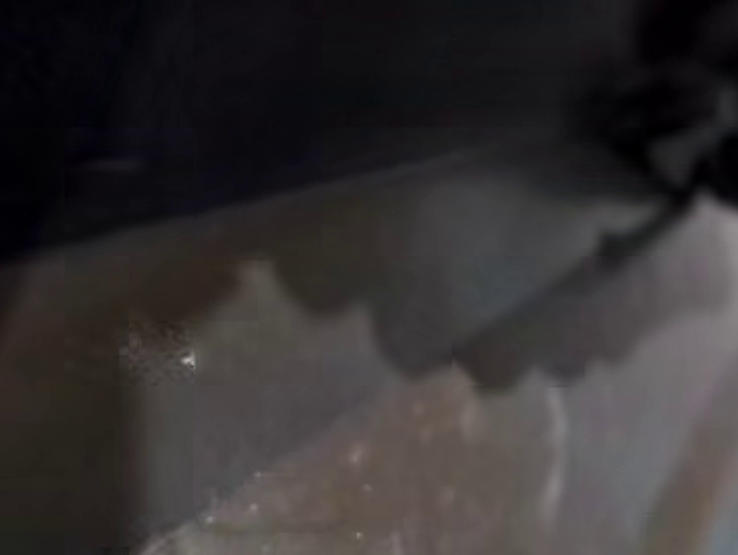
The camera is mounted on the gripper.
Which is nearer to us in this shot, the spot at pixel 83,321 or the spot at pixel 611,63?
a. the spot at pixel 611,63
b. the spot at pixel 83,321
b
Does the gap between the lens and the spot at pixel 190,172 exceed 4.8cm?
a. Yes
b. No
a
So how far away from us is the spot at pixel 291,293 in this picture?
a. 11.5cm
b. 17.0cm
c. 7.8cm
a
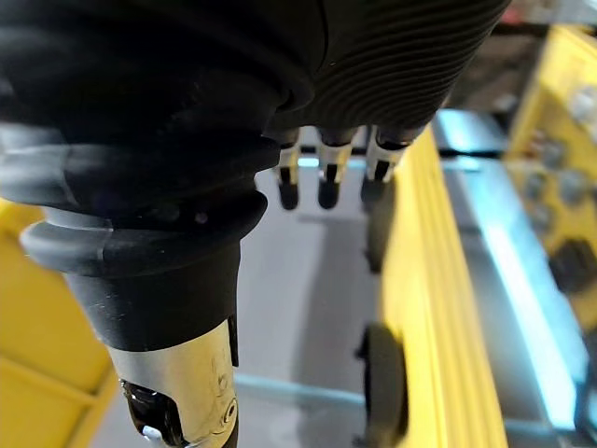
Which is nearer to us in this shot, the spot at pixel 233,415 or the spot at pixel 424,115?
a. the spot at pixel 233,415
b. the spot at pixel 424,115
b
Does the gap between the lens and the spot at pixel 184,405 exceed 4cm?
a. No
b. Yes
b
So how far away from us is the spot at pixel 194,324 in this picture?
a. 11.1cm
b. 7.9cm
b
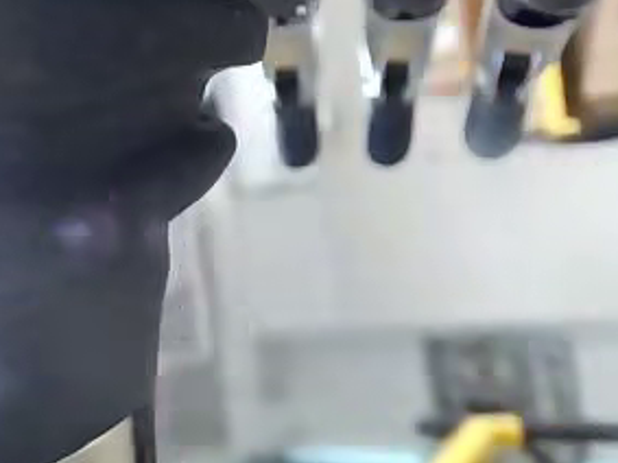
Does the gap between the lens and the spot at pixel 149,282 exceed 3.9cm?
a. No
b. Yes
b
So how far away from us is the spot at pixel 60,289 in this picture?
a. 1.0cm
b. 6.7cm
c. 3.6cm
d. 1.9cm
b
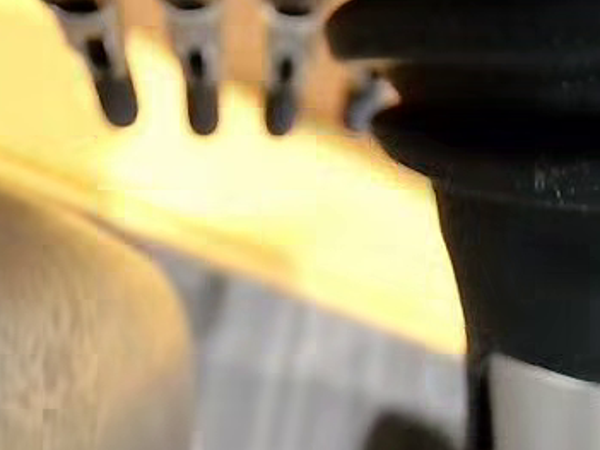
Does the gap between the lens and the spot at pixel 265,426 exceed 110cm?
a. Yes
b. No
b
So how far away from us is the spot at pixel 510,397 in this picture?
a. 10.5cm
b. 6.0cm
a
